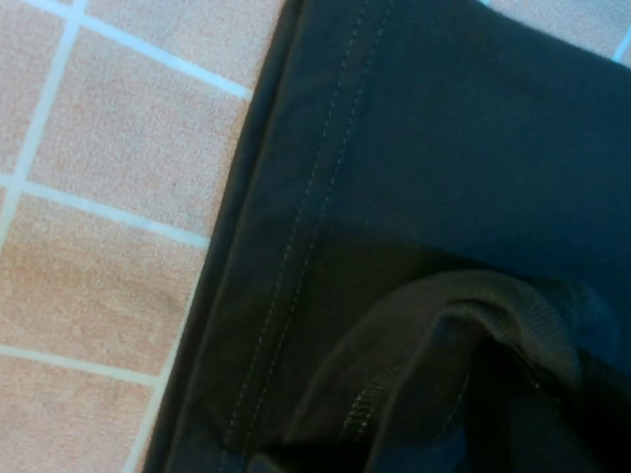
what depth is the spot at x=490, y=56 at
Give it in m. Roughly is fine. The camera is 0.16 metres from the spot at x=490, y=56.
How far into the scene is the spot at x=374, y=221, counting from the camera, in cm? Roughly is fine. Looks like 16 centimetres.
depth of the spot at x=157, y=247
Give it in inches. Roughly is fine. About 6 inches from the camera.
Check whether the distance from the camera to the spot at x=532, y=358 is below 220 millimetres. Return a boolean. True
